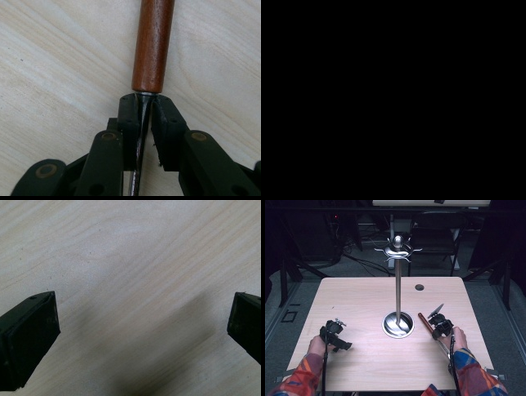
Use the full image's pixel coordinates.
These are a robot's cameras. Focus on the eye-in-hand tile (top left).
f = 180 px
Question: How far is the wooden-handled utensil at column 152, row 45 from where the picture was taken?
1. 1.7 cm
2. 3.8 cm
3. 8.2 cm
4. 0.8 cm
Answer: 3. 8.2 cm

Question: What's the camera depth reading for point column 187, row 81?
1. 27.3 cm
2. 17.8 cm
3. 11.5 cm
Answer: 3. 11.5 cm

Question: What distance separates point column 45, row 56 from the camera?
1. 5.8 cm
2. 21.3 cm
3. 3.0 cm
4. 11.1 cm
Answer: 4. 11.1 cm

Question: Quick one: depth of point column 37, row 69?
1. 20.0 cm
2. 11.2 cm
Answer: 2. 11.2 cm

